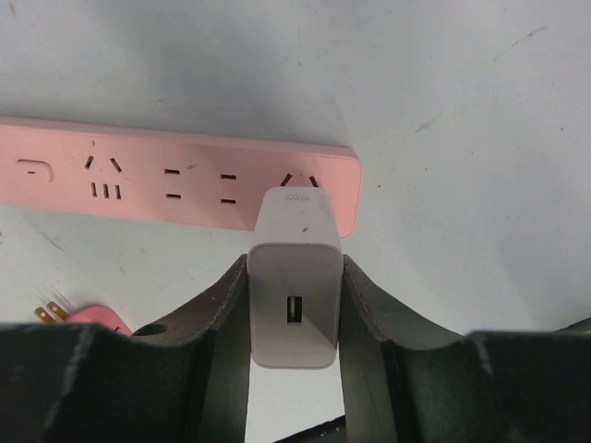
(1) A tool is carried from the charger straight over to the strip. Does it head right or left in the picture?
Solution: left
(2) Suppose the strip leans over sideways onto the charger. Which side of the strip should be propped, right or left, camera's view?
Solution: right
(3) Would a depth camera at this viewpoint give the charger a lesser depth reading than the strip?
Solution: yes
